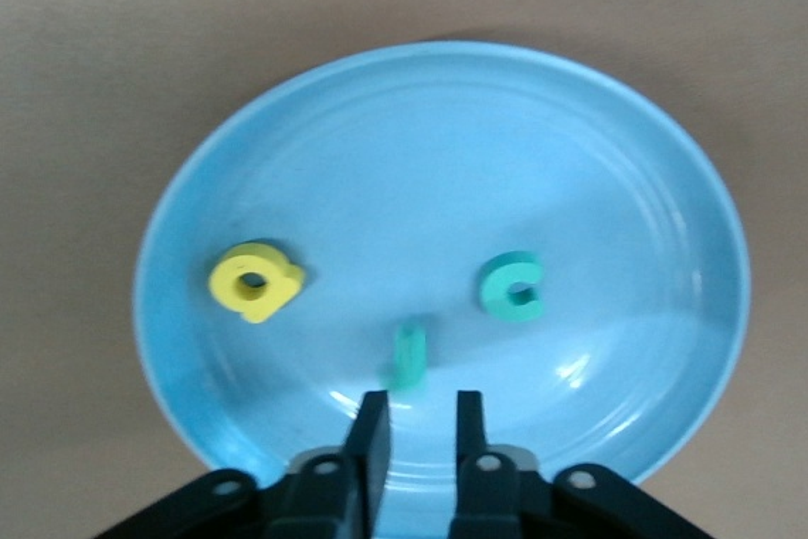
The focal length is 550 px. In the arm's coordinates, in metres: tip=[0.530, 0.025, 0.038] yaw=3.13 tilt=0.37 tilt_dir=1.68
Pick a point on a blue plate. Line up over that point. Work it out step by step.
Blue plate: pixel (425, 125)
Spot straight below the gripper: (423, 345)
Offset right in the image ≈ 0.004 m
Offset up in the image ≈ 0.079 m
Image right, in the arm's axes = (cos(yaw), sin(yaw)) = (cos(3.13), sin(3.13)) = (-1.000, 0.012)
Image up, in the arm's axes = (-sin(yaw), cos(yaw)) = (-0.012, -1.000)
Move = offset right · image right + offset up · image up = 0.004 · (-1.000, 0.012) + 0.079 · (-0.012, -1.000) = (-0.005, -0.079) m
Goal = tip + move = (0.530, 0.025) + (-0.005, -0.079) = (0.525, -0.054) m
Length of the move = √((-0.005)² + (-0.079)²) = 0.079 m
Already lined up (within 0.02 m)? 0.079 ≥ 0.02, so no
